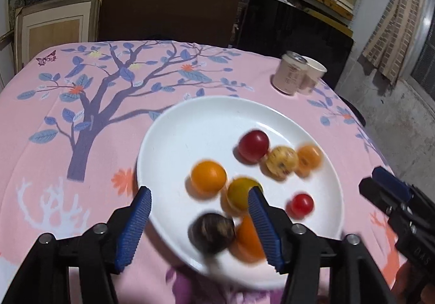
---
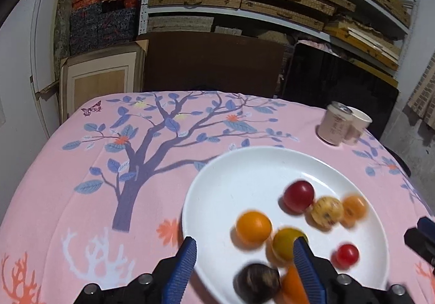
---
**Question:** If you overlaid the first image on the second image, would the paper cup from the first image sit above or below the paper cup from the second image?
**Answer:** Above.

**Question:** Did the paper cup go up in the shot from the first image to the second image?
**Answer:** No.

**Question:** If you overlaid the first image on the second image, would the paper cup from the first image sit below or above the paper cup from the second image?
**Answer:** Above.

